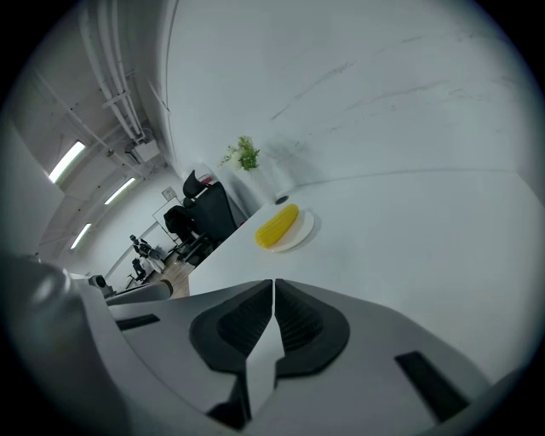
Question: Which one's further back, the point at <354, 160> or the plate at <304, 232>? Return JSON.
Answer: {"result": "point at <354, 160>"}

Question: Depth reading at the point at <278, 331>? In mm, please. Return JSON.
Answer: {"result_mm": 151}

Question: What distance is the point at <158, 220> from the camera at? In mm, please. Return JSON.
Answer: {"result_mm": 3842}

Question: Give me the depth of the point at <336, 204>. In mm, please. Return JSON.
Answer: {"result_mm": 326}

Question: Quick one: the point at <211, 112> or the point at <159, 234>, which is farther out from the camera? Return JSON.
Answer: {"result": "point at <159, 234>"}

